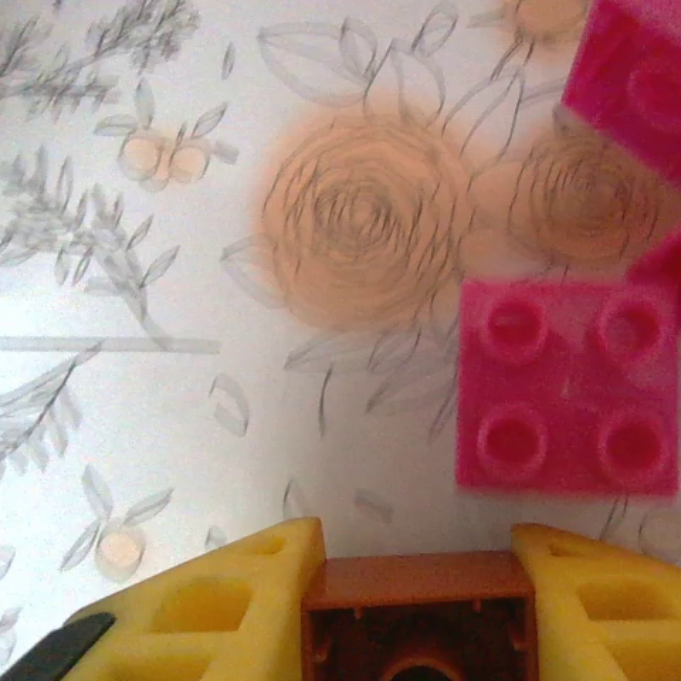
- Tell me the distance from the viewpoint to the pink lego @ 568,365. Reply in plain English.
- Estimated at 78 mm.
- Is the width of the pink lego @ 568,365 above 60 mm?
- no
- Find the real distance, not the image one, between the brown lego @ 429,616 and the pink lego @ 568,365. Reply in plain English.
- The distance is about 43 mm.
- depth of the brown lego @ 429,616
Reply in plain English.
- Close to 82 mm.
